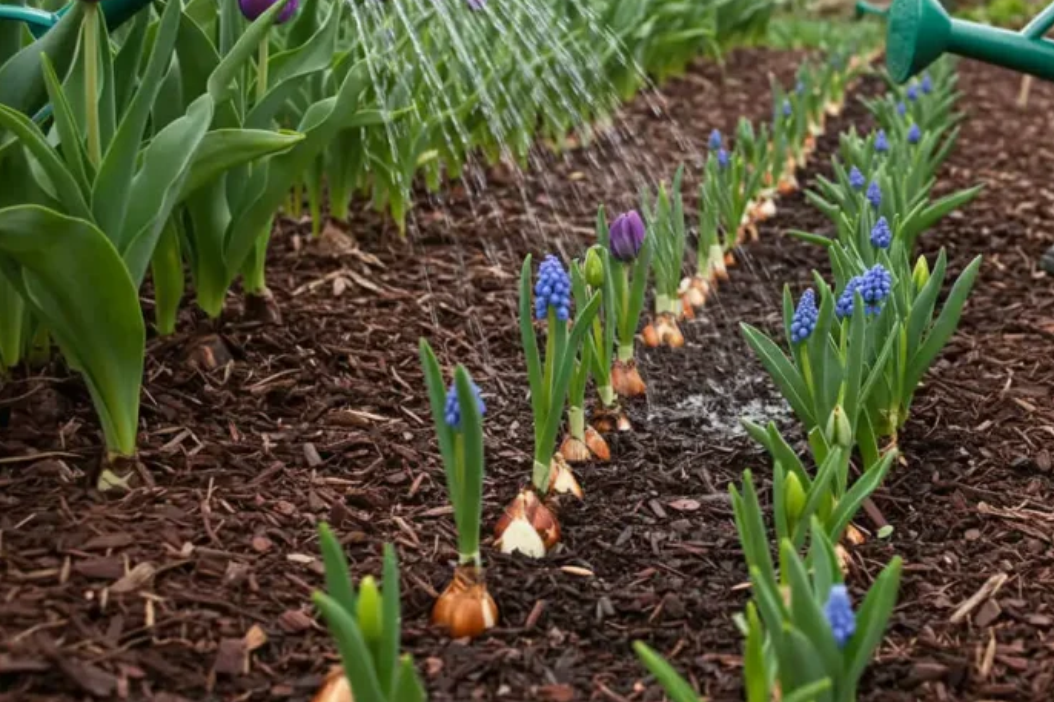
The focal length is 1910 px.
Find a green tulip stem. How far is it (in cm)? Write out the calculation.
Pixel: (91, 79)
Endpoints: (89, 2), (96, 165)
Size in pixels = √((96 - 89)² + (165 - 2)²) = 163 px
True size ≈ 11.2 cm
Distance = focal length × true size / size in pixels = 1910 × 11.2 / 163 = 131.2 cm
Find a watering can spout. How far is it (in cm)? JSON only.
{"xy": [1022, 52], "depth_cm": 174.3}
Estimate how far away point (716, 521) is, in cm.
145.0
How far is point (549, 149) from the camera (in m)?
2.622
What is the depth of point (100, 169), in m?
1.341
